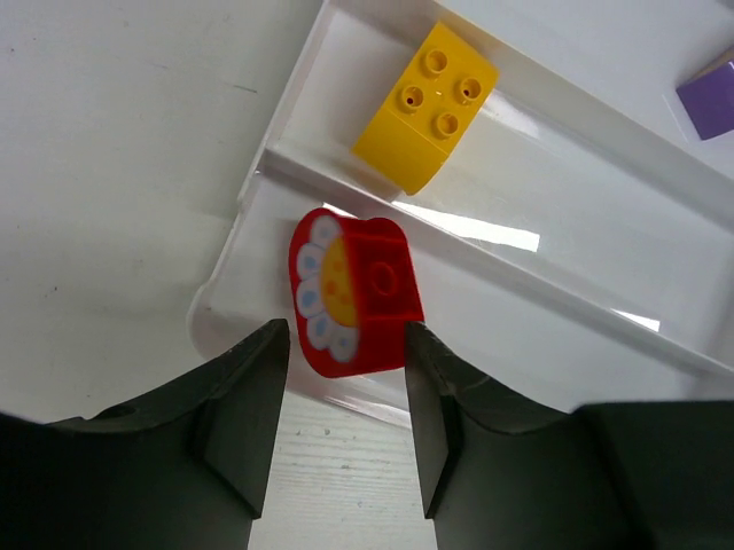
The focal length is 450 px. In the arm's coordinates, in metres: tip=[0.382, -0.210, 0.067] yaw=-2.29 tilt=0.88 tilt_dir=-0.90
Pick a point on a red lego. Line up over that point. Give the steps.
Red lego: pixel (350, 266)
Going straight down, the gripper lands at: (348, 327)
Gap right in the image ≈ 0.003 m
Gap up in the image ≈ 0.021 m
Image right, in the arm's axes = (cos(yaw), sin(yaw)) = (cos(-2.29), sin(-2.29)) = (-0.659, -0.752)
Image up, in the arm's axes = (-sin(yaw), cos(yaw)) = (0.752, -0.659)
Move = gap right × image right + gap up × image up = 0.003 × (-0.659, -0.752) + 0.021 × (0.752, -0.659) = (0.014, -0.016) m
Target = tip + move = (0.382, -0.210) + (0.014, -0.016) = (0.396, -0.226) m
Length of the move = √(0.014² + (-0.016)²) = 0.021 m
Lined up already (within 0.02 m)? 0.021 ≥ 0.02, so no
